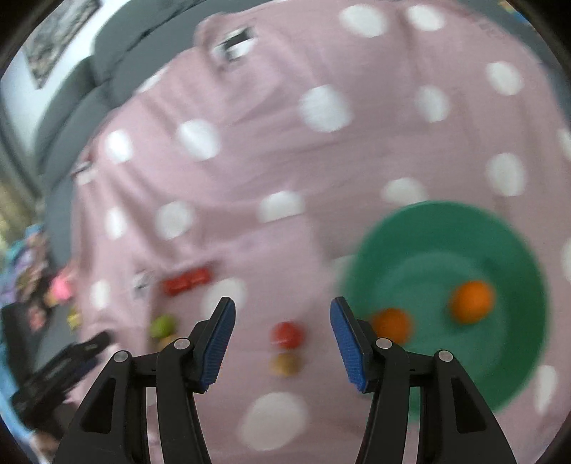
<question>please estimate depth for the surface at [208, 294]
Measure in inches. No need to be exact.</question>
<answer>Close to 12 in.</answer>
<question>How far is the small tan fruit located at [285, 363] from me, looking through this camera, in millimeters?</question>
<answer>194 mm, roughly.</answer>
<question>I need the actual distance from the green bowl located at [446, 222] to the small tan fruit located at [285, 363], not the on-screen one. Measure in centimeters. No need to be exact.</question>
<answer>I get 22 cm.</answer>
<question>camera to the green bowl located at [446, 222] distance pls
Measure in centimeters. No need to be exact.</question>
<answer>I'd estimate 19 cm.</answer>
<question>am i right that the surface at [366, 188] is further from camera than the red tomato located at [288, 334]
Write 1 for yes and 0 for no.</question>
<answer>1</answer>
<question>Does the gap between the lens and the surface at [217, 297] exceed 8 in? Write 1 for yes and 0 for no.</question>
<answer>1</answer>
